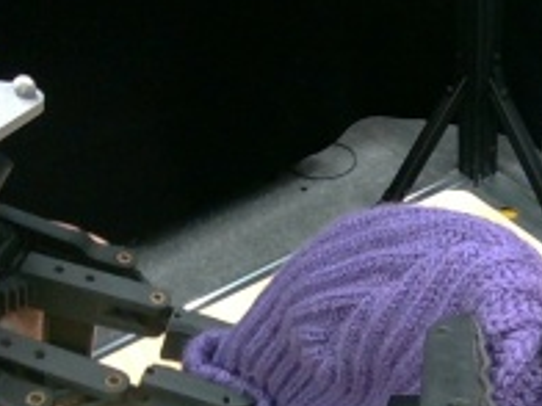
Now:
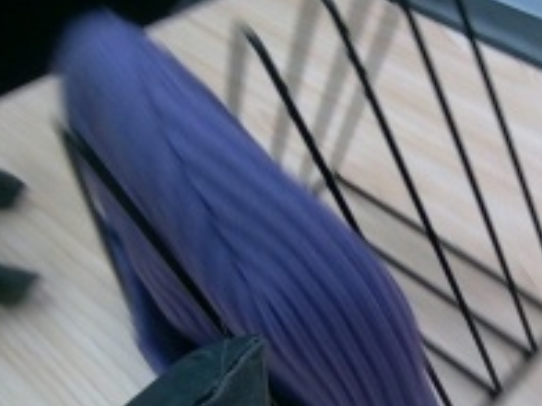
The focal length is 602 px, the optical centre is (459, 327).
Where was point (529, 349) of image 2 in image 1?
out of view
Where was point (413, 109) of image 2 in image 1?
out of view
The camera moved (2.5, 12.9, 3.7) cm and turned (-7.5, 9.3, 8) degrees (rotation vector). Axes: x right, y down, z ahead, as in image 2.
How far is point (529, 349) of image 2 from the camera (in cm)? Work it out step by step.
Match in image 1: out of view, so can't triangulate
Depth by eye ≈ 33.2 cm
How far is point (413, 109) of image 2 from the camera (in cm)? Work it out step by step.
Match in image 1: out of view, so can't triangulate
Depth by eye ≈ 45.2 cm
